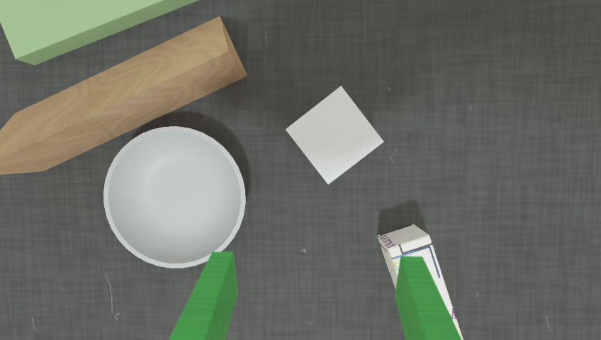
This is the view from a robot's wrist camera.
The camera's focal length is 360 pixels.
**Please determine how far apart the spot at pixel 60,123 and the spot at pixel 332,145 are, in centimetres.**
14.9 centimeters.

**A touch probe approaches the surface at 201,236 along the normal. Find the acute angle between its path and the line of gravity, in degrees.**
36 degrees.

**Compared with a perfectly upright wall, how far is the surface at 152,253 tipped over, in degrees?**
28 degrees.

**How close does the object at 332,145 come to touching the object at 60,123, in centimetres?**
4.7 centimeters.

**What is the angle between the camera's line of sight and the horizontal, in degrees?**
87 degrees.

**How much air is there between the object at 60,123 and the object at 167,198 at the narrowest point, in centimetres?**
1.0 centimeters.

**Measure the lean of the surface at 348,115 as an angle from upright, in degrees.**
90 degrees.

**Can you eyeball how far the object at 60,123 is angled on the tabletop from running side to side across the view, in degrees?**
25 degrees.

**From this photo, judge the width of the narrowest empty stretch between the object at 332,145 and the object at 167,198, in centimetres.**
3.8 centimeters.

